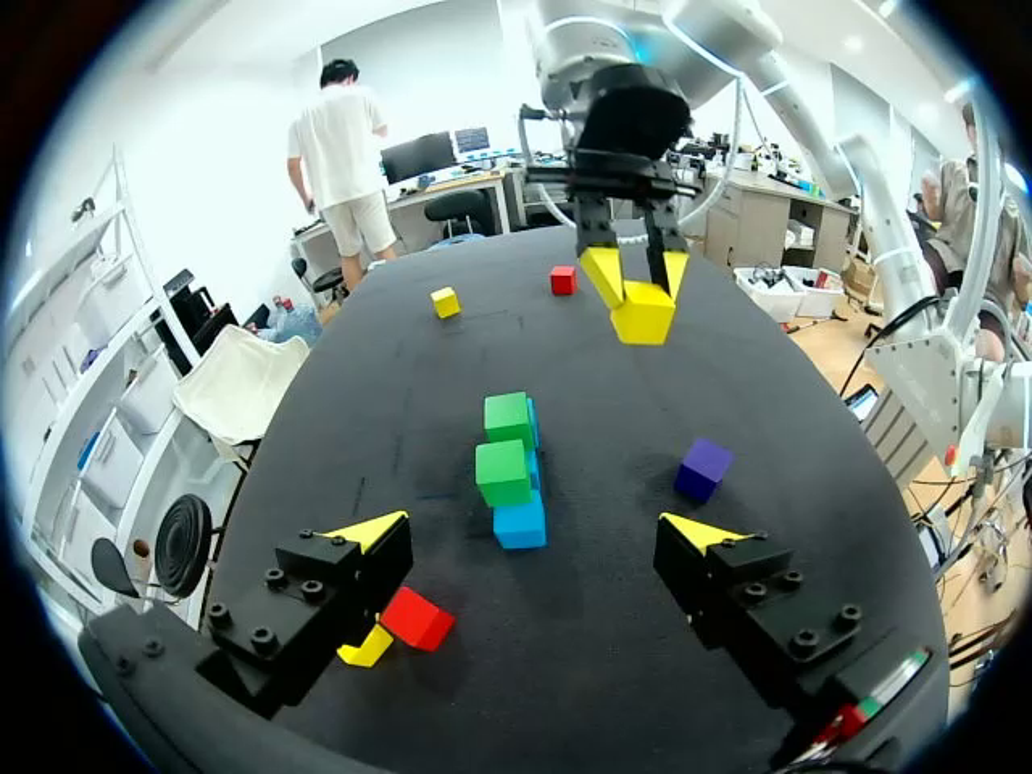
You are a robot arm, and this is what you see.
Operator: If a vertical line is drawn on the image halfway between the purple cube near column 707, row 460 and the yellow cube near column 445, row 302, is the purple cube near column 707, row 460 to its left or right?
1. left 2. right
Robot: 2
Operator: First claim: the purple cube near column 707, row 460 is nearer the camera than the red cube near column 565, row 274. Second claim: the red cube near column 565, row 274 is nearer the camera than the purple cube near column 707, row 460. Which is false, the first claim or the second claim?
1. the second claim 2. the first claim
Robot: 1
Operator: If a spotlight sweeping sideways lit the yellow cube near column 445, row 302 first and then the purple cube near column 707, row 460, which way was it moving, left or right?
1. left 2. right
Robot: 2
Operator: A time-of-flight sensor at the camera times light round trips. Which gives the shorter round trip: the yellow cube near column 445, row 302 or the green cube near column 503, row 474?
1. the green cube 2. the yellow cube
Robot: 1
